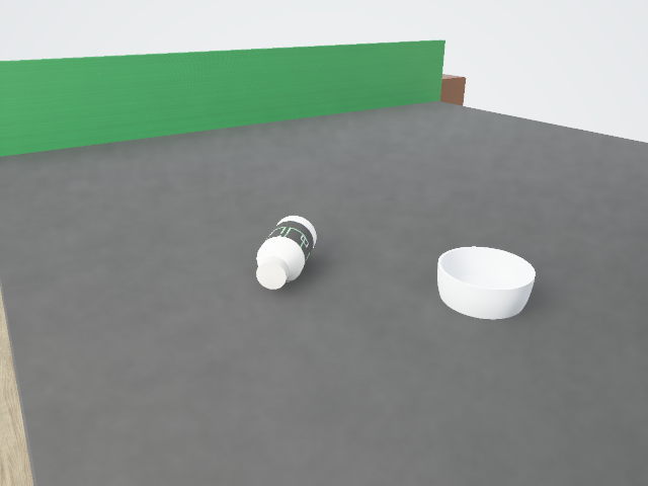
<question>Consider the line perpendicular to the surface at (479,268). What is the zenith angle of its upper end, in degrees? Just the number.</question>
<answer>79</answer>
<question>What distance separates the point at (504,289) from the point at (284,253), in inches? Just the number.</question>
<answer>8.3</answer>
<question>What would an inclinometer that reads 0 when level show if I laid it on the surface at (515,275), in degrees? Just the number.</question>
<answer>82</answer>
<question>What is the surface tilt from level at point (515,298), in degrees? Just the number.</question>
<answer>85</answer>
